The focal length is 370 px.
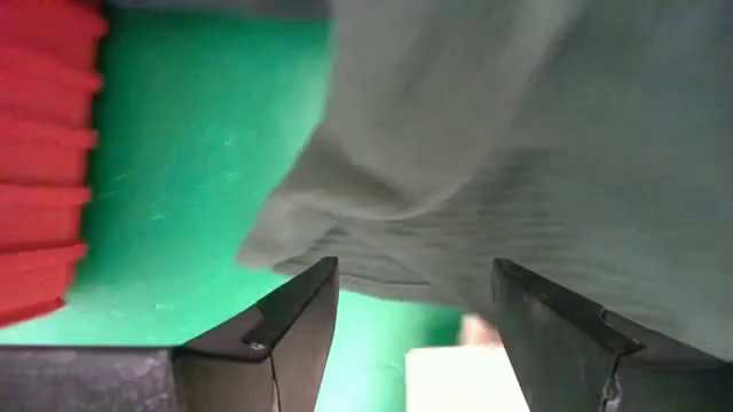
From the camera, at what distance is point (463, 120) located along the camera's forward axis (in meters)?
0.186

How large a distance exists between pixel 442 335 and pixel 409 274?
0.036m

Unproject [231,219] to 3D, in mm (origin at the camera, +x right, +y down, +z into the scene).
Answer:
(-79, 5, 213)

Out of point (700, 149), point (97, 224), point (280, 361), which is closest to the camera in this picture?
point (280, 361)

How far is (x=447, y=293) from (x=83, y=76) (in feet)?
0.757

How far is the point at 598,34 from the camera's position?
0.569 feet

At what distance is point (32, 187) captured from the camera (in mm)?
183

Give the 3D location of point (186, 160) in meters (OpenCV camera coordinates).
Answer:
(-0.108, -0.029, 0.218)

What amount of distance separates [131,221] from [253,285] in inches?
3.48

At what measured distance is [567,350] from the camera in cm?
6.7

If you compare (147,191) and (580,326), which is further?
(147,191)

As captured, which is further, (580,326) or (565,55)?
(565,55)

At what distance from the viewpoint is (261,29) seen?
0.687 ft

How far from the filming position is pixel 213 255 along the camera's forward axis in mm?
215

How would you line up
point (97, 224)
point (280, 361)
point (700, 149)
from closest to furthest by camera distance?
point (280, 361) < point (700, 149) < point (97, 224)

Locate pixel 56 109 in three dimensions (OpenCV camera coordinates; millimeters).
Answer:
(-164, -53, 192)

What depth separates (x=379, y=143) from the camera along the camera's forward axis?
0.630 ft

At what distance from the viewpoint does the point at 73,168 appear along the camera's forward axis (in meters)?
0.207

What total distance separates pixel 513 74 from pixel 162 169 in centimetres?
20.3

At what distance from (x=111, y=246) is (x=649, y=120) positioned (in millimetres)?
303

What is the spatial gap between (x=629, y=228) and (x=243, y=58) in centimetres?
22.3

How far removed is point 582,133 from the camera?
0.586 ft
